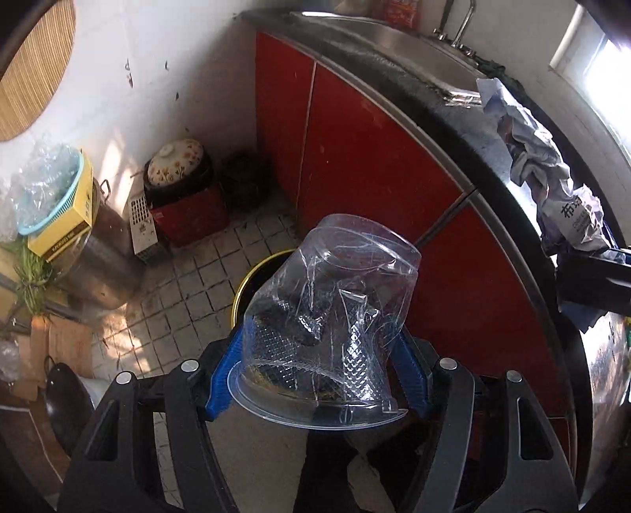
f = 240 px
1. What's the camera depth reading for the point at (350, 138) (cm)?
Its depth is about 42.6 cm.
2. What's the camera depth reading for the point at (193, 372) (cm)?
Its depth is about 6.9 cm.
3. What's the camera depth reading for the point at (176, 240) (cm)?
Its depth is about 86.2 cm.
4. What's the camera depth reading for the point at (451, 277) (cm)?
Its depth is about 34.5 cm.
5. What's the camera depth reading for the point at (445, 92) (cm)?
Its depth is about 23.3 cm.
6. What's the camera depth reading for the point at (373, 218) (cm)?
Its depth is about 48.4 cm.
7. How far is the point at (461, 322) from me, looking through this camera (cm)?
35.5 cm from the camera.
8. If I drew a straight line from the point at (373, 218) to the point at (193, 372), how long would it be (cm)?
Straight line: 46.0 cm.
